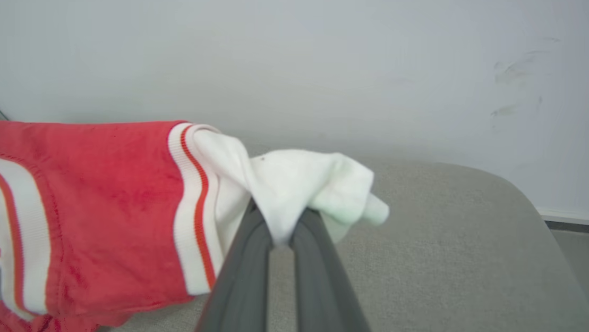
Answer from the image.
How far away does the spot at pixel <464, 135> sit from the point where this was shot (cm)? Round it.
58 centimetres
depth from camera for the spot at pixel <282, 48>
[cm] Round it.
49 centimetres
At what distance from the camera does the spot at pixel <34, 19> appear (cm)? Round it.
49 centimetres
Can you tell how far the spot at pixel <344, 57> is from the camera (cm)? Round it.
49 centimetres
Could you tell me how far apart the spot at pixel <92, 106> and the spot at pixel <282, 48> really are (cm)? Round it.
54 centimetres
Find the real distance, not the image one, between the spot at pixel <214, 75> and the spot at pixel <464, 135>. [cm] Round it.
56 centimetres
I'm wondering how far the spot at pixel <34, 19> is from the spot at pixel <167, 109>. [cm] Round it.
33 centimetres
